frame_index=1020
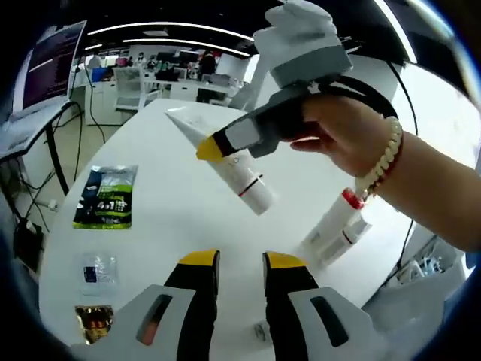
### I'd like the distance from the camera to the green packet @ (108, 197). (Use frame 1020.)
201 mm.

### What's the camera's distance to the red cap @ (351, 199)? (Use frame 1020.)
185 mm.

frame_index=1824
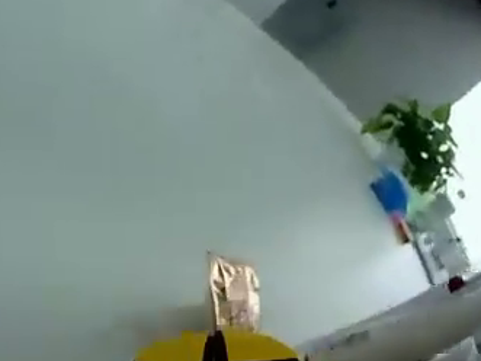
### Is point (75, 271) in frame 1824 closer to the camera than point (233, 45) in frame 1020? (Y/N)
Y.

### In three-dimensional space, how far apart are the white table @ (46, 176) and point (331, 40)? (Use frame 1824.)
3312 mm.

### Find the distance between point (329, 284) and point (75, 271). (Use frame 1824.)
252 mm.

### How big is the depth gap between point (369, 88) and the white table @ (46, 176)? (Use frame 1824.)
2455 mm.

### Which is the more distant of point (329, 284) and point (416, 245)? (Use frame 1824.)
Point (416, 245).

